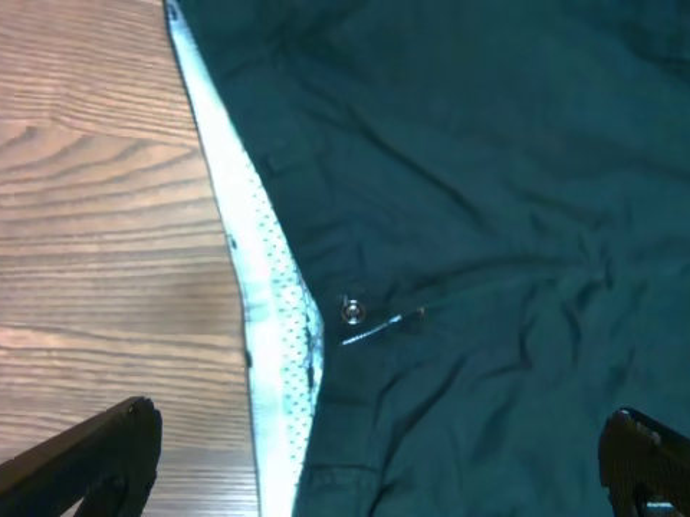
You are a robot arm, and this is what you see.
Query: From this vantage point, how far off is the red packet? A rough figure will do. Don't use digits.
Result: Not in this picture
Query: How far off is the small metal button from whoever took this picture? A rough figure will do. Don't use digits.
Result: Thirty-two centimetres
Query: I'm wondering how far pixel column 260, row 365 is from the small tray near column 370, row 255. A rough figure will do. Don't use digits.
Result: Not found
